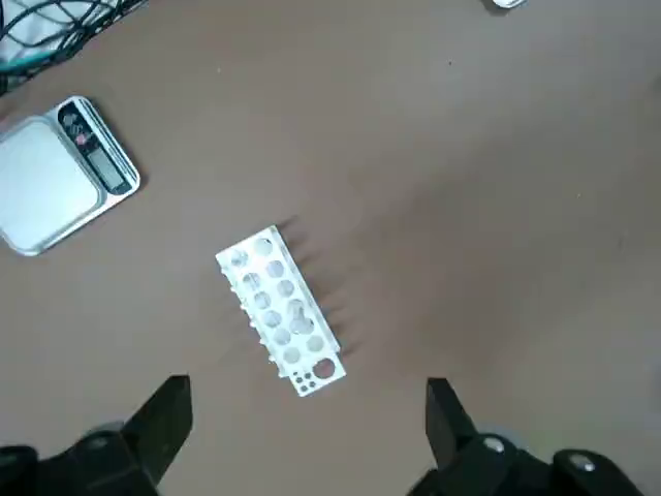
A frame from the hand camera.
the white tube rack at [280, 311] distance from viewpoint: 52.1 centimeters
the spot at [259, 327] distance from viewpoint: 52.6 centimeters
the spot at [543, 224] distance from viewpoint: 63.3 centimeters
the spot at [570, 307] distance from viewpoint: 65.4 centimeters
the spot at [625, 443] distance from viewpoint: 69.3 centimeters
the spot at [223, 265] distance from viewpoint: 52.1 centimeters
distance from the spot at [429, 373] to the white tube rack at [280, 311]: 28.6 centimeters
